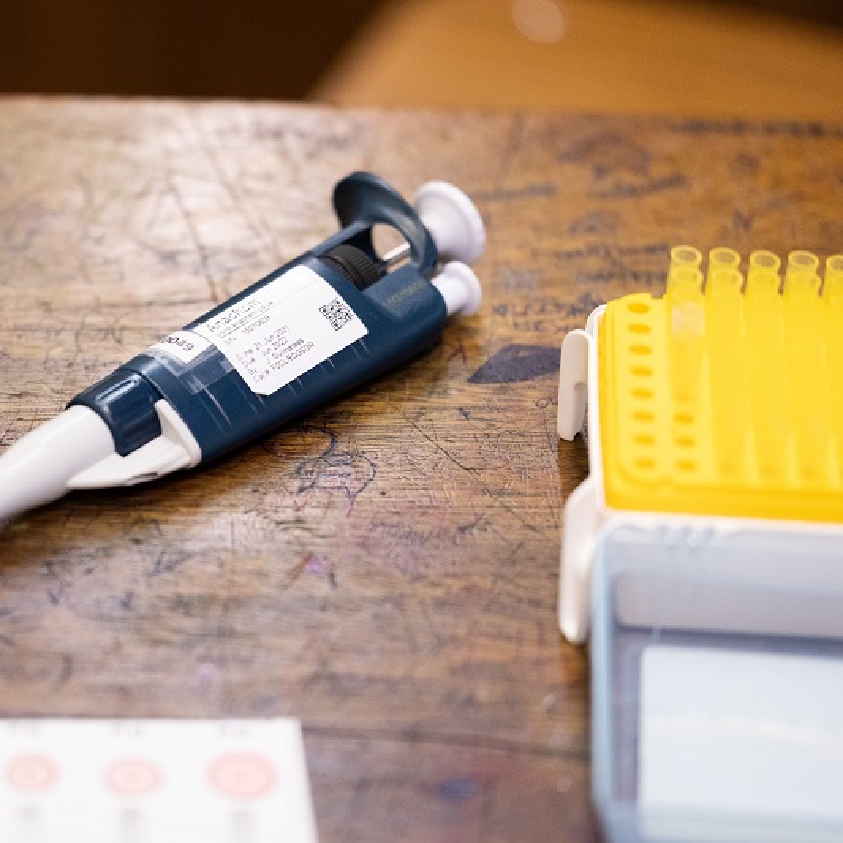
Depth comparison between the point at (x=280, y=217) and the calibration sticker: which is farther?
The point at (x=280, y=217).
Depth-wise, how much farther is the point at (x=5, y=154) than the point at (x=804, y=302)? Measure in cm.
Roughly 14.7 centimetres.
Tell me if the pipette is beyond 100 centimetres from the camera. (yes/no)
No.
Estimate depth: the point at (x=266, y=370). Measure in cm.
Roughly 56.2 centimetres.
